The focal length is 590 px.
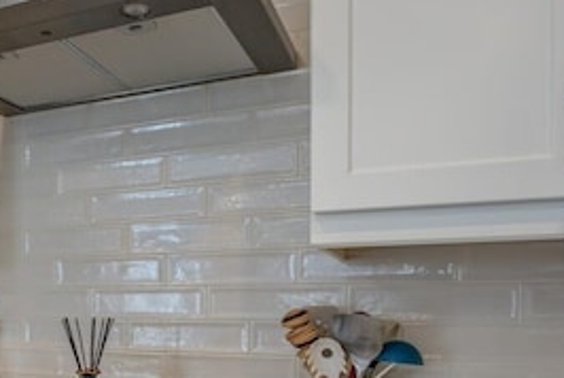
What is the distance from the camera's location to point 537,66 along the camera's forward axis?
1.02m

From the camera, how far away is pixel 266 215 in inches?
54.9

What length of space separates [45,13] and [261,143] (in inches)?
22.4

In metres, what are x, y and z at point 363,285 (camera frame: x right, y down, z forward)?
(0.17, 0.22, 1.33)

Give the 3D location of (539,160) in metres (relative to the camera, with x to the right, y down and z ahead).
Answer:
(0.37, -0.03, 0.99)

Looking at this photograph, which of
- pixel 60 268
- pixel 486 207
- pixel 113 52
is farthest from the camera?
pixel 60 268

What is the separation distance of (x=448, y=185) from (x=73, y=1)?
2.24 ft

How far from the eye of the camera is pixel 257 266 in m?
1.38

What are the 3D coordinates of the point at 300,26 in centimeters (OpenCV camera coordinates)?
(2, -35, 145)

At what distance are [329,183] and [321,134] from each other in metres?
0.09

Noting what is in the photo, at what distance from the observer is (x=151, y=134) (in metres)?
1.49

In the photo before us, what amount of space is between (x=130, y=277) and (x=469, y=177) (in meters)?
0.83

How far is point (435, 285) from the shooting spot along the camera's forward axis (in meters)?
1.30

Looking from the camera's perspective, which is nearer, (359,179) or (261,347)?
(359,179)

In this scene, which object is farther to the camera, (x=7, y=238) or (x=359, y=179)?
(x=7, y=238)

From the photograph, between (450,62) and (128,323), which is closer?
(450,62)

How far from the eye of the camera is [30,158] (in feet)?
5.15

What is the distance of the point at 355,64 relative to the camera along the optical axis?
3.55 ft

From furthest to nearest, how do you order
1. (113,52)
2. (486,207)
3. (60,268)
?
(60,268) → (113,52) → (486,207)

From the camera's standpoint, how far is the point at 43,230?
5.02 ft

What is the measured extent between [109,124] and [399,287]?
82cm

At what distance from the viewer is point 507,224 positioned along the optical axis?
100 cm

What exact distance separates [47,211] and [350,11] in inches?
36.5
